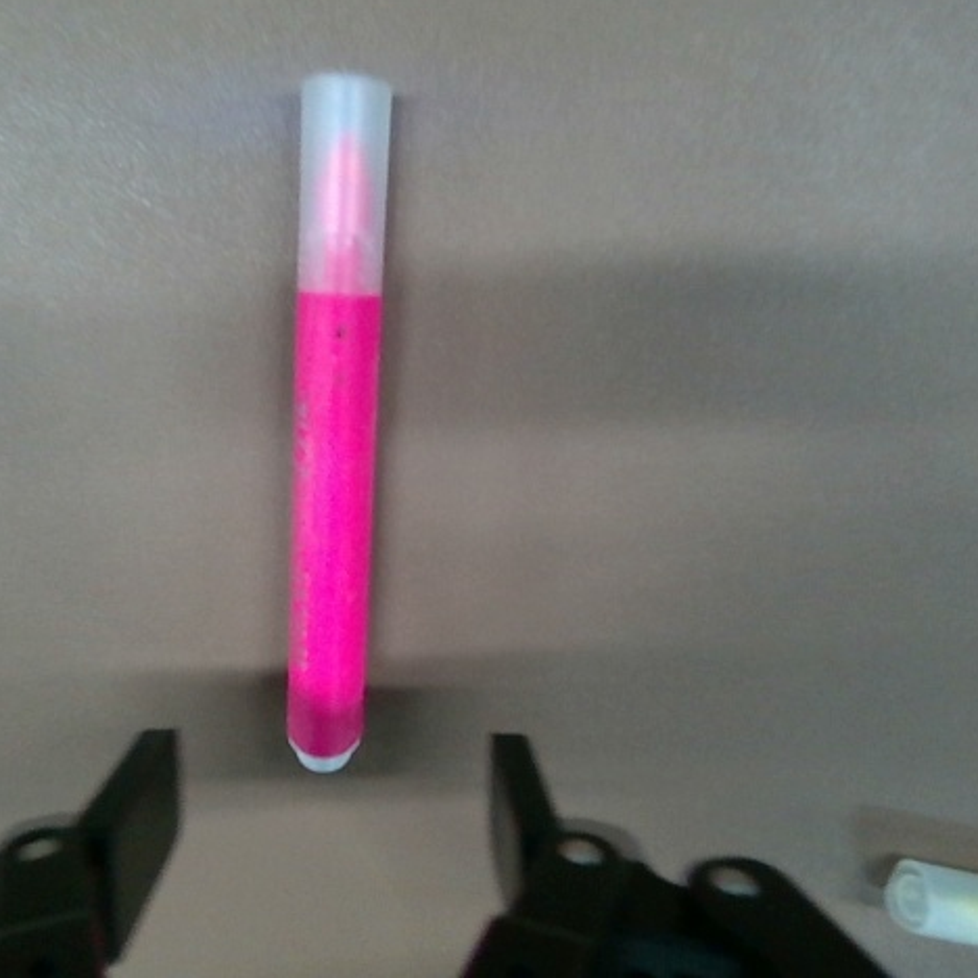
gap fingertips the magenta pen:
7 centimetres
